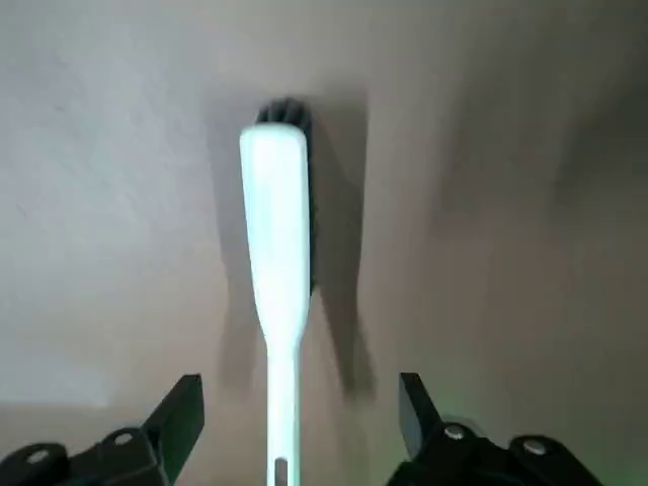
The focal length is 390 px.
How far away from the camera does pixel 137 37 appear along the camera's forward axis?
0.248 m

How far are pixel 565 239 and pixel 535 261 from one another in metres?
0.026

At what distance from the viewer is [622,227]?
0.279 m

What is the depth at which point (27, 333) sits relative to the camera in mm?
362

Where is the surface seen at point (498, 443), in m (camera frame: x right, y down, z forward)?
(0.170, 0.196, 0.382)

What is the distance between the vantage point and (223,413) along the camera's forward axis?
389mm

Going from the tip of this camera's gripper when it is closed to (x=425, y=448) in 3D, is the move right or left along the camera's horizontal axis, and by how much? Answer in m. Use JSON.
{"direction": "right", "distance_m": 0.033}

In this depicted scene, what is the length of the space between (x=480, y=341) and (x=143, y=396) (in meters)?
0.324

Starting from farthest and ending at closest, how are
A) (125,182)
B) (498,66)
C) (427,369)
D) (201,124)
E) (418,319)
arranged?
(427,369)
(418,319)
(125,182)
(201,124)
(498,66)

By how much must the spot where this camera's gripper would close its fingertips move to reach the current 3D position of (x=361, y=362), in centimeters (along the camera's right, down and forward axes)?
(4.1, 5.1, 19.4)

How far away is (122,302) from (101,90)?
174mm

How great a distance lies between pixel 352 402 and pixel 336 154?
0.773 feet

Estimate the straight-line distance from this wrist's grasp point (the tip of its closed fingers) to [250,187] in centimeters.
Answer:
12.0

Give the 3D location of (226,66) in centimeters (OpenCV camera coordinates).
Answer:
(-6.4, -11.5, 25.2)

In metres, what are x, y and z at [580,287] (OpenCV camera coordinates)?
(0.199, 0.033, 0.302)

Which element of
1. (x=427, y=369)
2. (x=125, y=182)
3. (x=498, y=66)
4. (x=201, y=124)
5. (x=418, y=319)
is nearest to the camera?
(x=498, y=66)

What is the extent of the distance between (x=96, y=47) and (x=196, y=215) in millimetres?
126

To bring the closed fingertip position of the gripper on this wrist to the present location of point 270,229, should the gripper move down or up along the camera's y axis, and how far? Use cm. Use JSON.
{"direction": "up", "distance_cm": 6.4}

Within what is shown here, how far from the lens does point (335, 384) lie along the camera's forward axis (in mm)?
363

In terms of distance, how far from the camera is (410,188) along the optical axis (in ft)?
0.911

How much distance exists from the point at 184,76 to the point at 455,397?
0.345 m

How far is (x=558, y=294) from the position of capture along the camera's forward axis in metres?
0.306

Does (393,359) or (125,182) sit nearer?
(125,182)

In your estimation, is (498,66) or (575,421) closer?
(498,66)

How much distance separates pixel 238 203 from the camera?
29.2 cm

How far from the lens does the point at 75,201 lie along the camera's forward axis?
30.1cm

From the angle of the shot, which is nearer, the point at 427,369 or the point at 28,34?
the point at 28,34
